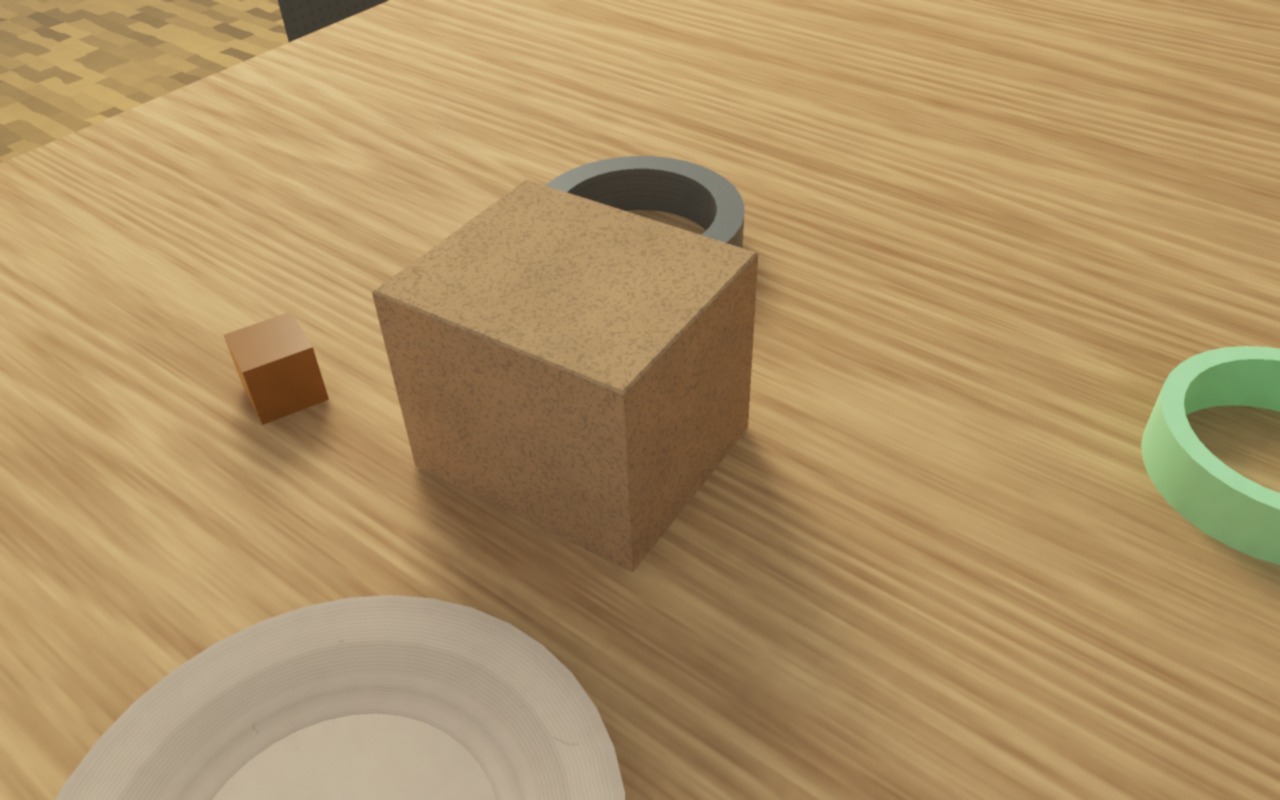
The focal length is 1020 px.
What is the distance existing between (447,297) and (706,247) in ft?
0.29

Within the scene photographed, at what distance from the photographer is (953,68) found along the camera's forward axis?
2.104 ft

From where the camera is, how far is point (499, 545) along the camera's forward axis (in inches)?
14.27

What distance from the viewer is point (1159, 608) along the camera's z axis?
33.5cm

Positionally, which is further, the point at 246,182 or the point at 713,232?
the point at 246,182

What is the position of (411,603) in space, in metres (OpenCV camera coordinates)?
(-0.073, 0.065, 0.324)

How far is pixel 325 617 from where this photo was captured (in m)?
0.32

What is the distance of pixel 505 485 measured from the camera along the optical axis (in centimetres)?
36.3

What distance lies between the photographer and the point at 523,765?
0.29 m

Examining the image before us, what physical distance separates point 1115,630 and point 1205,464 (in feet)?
0.23

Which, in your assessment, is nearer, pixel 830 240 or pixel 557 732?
pixel 557 732

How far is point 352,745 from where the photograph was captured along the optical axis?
0.990 feet

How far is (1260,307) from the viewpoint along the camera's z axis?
452mm

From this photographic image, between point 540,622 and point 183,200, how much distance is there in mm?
349

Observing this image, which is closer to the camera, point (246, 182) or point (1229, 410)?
point (1229, 410)

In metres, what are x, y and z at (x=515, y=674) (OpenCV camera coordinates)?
(-0.037, 0.083, 0.307)

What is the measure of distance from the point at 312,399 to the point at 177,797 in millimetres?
173
